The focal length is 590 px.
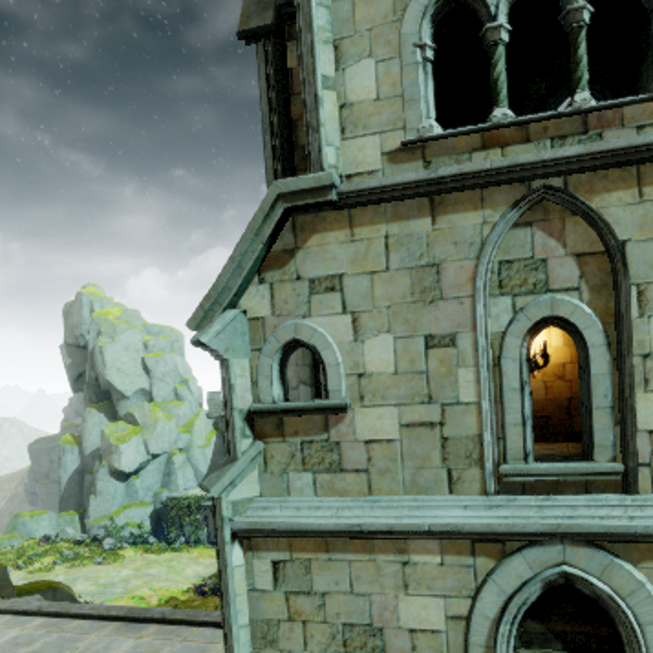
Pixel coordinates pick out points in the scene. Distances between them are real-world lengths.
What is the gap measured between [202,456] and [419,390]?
148 ft

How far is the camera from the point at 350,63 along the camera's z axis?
332 inches

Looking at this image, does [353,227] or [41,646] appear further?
[41,646]

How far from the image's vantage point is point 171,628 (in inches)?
606

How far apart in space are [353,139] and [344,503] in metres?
5.00

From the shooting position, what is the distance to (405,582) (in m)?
7.50

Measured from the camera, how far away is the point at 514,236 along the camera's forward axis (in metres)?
7.58

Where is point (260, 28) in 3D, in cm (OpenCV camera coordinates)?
(-109, -512, 1125)

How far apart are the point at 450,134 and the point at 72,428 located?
7309 centimetres

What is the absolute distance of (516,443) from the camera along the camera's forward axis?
735 cm

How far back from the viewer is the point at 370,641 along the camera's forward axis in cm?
762

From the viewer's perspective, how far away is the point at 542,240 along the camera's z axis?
294 inches

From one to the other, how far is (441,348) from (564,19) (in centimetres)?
427

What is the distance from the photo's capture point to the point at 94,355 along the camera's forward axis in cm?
5307

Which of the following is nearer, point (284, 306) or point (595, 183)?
point (595, 183)

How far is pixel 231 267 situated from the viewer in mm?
8548

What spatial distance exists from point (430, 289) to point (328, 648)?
524 centimetres

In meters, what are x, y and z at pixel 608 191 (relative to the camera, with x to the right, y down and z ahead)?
(3.44, -1.61, 7.14)

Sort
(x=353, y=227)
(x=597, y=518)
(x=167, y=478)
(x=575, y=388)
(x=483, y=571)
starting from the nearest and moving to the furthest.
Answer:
(x=597, y=518), (x=483, y=571), (x=353, y=227), (x=575, y=388), (x=167, y=478)

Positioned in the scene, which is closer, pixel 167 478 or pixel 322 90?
pixel 322 90

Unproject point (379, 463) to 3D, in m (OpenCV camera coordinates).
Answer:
(0.75, 1.94, 7.95)

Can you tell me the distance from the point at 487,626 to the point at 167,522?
46071mm

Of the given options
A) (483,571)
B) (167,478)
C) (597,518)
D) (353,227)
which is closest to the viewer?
(597,518)
